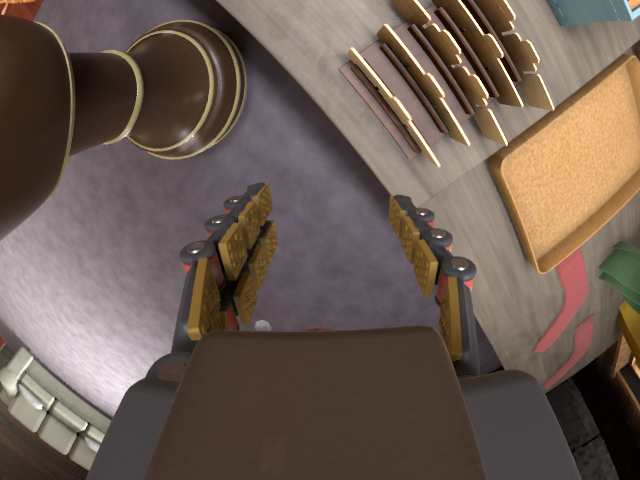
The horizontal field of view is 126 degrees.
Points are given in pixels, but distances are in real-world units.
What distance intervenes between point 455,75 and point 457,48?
2.19 inches

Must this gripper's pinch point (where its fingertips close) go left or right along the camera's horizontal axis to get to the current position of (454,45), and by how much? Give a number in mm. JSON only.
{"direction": "right", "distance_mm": 120}

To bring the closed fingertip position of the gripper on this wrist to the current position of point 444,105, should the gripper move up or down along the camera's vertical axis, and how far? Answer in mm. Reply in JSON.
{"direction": "up", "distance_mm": 125}

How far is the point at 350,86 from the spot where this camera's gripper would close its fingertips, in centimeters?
21.6

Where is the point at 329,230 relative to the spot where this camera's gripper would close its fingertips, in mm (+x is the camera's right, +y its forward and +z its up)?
(35, 1097, 32)

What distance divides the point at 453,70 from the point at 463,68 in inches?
1.11

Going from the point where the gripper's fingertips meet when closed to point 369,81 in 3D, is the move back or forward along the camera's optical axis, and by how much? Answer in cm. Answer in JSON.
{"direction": "forward", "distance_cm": 10.8}

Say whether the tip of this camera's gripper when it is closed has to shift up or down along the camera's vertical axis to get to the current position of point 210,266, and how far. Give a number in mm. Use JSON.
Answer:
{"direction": "down", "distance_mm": 20}

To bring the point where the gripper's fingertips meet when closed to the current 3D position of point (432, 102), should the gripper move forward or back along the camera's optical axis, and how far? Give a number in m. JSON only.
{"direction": "forward", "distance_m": 0.112}

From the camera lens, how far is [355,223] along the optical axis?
124.4 cm

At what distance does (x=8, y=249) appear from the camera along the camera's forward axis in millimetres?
1446

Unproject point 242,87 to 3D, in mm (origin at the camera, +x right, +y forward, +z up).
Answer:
(-278, 917, 547)

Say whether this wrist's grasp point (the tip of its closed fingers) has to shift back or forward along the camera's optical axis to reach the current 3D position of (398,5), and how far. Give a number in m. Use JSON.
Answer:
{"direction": "forward", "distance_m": 0.067}

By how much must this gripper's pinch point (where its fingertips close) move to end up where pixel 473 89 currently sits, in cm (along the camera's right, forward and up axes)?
(15.4, 7.8, 14.8)

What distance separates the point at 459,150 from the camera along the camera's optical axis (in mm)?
331

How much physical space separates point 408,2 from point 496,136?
0.176m

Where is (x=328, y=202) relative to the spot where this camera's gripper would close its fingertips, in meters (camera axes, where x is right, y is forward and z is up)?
(0.029, 1.033, 0.147)

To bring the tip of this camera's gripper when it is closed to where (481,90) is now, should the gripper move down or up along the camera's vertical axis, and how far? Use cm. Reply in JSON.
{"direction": "up", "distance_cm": 13.9}

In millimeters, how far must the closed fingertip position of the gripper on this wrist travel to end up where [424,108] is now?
228

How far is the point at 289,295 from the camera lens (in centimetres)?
145.3
